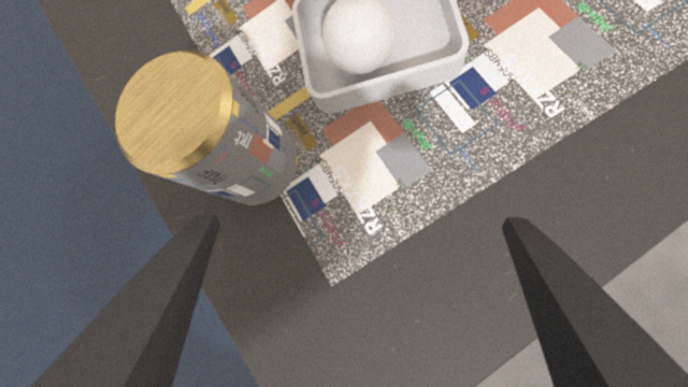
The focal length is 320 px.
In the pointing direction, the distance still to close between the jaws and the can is 3.0 inches.
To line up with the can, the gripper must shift left.
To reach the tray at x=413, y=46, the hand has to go right.
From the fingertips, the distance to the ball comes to 6.9 inches.
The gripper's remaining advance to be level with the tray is 8.5 inches.
